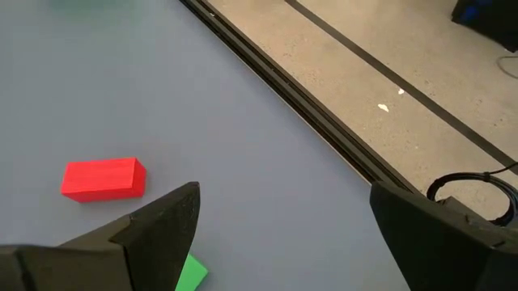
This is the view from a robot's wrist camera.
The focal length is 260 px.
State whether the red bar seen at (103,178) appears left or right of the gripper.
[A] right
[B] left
B
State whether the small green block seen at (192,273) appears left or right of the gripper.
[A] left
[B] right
A
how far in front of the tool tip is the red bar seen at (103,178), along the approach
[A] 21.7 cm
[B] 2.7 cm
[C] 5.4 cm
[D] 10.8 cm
D
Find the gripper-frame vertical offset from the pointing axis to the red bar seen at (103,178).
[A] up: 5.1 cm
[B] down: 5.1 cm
B
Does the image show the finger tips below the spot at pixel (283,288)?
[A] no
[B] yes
A
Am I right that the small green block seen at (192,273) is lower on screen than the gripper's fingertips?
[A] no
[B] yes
B
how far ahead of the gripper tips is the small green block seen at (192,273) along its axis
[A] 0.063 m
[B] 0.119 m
A
